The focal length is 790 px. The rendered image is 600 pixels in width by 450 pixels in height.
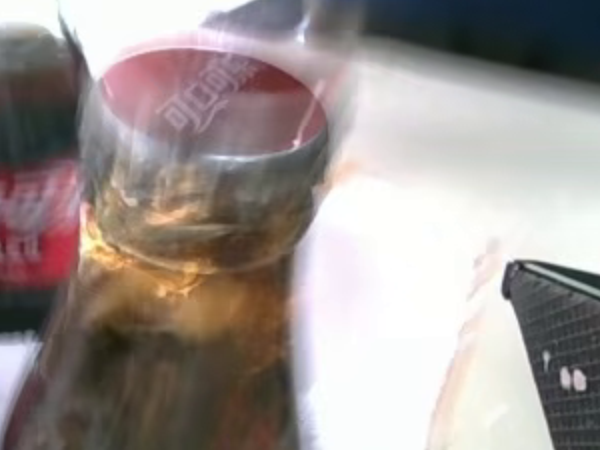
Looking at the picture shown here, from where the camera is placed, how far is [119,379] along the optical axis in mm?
113

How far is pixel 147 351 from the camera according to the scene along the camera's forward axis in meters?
0.111

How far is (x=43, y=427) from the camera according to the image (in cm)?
12.0

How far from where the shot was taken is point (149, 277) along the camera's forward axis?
0.352 feet

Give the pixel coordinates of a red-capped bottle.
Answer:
[169, 403]

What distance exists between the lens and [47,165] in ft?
0.704

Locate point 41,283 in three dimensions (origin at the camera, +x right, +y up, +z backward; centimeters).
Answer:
(-7.5, -1.7, -22.2)

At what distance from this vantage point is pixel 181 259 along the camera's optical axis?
0.106 m

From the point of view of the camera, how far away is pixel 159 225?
104 mm

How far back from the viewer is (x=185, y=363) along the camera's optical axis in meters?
0.112

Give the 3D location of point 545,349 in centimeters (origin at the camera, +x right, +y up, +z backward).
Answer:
(2.9, -1.5, -10.0)
